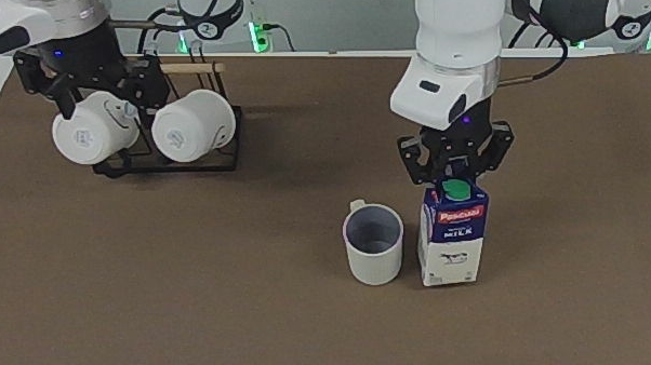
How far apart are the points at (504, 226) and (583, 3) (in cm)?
48.0
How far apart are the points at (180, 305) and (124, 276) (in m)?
0.10
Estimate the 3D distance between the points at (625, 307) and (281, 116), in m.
0.65
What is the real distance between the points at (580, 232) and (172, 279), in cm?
61.5
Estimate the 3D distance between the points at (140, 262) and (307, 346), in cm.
28.9
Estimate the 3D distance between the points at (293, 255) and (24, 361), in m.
0.38
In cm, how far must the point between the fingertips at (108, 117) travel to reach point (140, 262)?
28.7
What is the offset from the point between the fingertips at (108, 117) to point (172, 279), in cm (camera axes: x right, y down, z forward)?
0.3, 21.7, 18.9
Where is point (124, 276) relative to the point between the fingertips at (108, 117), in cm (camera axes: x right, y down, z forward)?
-6.5, 21.4, 18.8
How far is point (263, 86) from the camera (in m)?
1.20
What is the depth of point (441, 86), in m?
0.66
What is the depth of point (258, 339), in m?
0.92
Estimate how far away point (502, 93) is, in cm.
120.2
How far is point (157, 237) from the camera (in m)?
1.01
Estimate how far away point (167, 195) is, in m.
1.05
